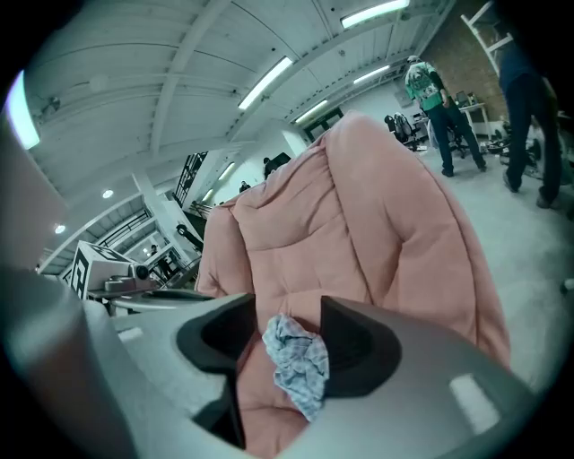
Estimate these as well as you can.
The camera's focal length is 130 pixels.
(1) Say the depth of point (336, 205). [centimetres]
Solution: 31
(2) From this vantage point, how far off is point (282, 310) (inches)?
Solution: 15
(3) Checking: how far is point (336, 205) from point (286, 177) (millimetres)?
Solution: 154
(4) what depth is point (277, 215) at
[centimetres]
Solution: 38
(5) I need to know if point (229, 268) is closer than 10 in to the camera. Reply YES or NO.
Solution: NO
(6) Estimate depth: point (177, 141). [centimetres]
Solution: 216
